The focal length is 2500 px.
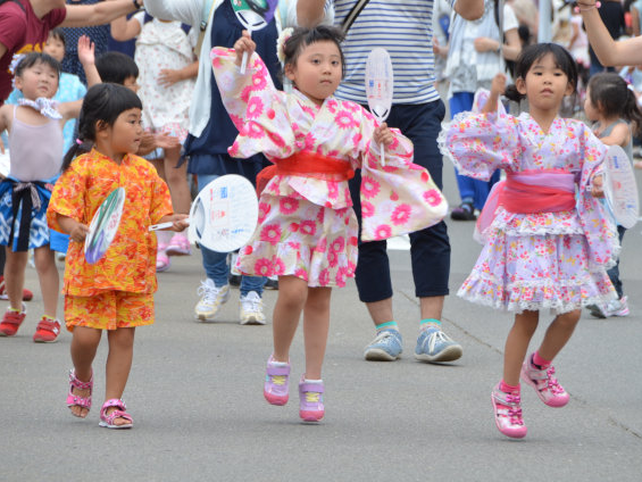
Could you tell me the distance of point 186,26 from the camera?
19127 mm

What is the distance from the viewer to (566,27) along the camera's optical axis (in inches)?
1320

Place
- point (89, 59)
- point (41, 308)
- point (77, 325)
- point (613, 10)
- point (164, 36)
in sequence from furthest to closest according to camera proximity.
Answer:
point (613, 10), point (164, 36), point (41, 308), point (89, 59), point (77, 325)

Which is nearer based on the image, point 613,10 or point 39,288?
point 39,288

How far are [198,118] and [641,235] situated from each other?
9301 millimetres

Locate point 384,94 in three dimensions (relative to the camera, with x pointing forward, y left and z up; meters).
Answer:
(10.37, -0.26, 0.61)

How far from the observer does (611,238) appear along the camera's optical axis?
9.75m

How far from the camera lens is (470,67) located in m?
24.2

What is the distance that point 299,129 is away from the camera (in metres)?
9.81

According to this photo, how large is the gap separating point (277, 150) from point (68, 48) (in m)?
10.4

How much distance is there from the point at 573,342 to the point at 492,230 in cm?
412

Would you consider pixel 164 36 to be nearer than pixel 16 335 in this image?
No

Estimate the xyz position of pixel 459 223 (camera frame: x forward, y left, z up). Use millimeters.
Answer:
(23841, -1321, 168)

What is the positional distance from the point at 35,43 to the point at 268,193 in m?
4.42

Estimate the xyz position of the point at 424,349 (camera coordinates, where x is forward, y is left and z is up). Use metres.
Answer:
(12.40, -0.51, -0.54)

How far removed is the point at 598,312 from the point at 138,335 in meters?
3.46

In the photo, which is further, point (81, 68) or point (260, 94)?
point (81, 68)

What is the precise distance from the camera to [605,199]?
9.77 metres

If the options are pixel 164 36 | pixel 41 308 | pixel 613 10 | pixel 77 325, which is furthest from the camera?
pixel 613 10

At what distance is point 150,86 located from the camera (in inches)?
749

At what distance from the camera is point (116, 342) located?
957 centimetres

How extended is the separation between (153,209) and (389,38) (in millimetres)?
2926

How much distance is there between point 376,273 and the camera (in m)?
12.6
